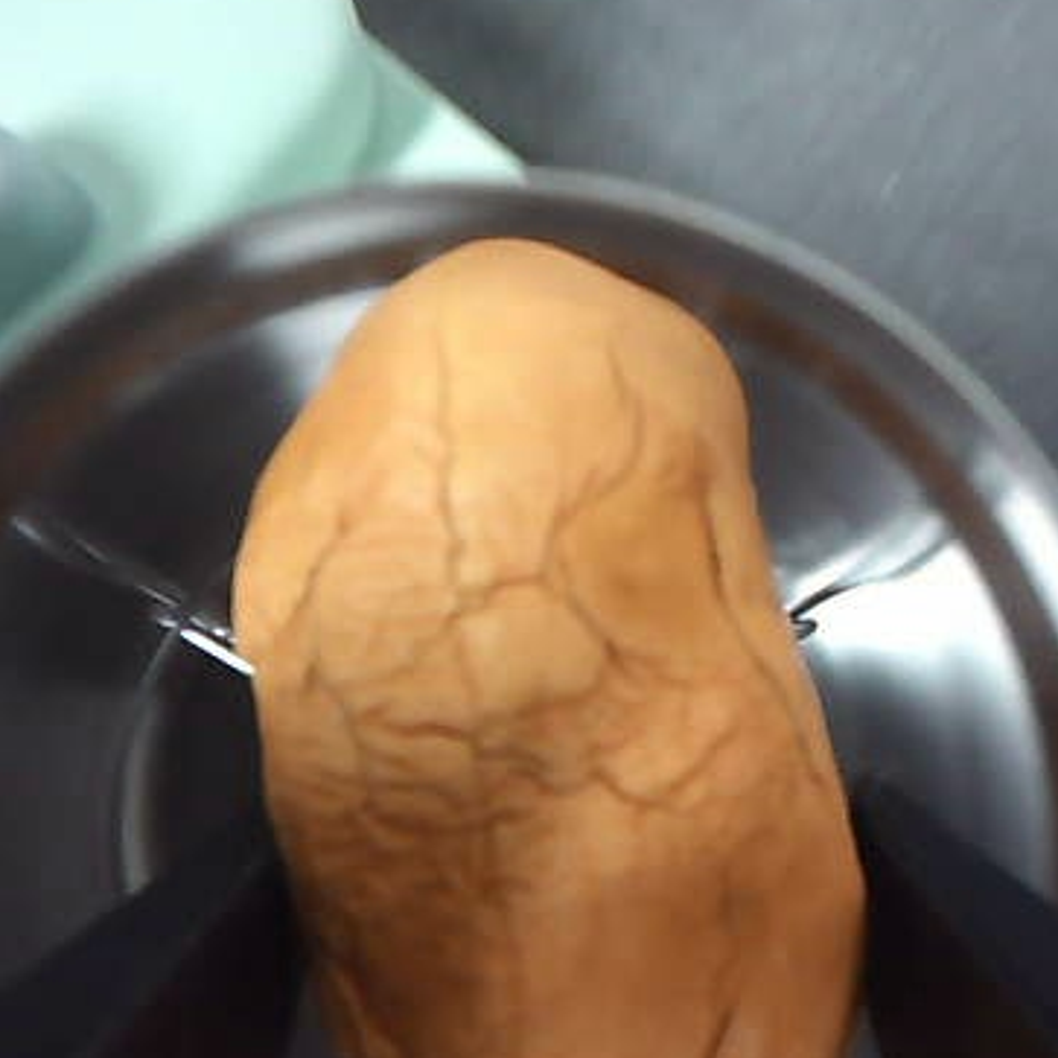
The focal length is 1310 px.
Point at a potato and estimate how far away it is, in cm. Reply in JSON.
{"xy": [558, 800], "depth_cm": 9.1}
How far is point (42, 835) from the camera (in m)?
0.171
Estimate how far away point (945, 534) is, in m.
0.160
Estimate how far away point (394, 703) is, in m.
0.091
